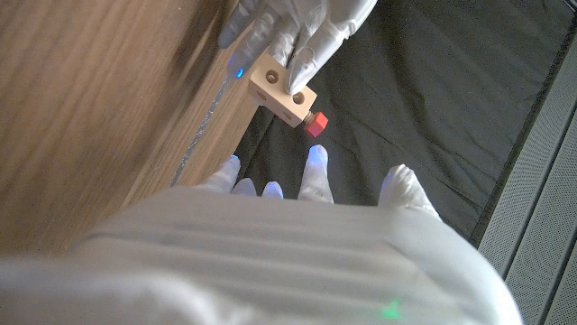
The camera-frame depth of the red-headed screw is 7.5 inches.
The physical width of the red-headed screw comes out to 0.9 inches.
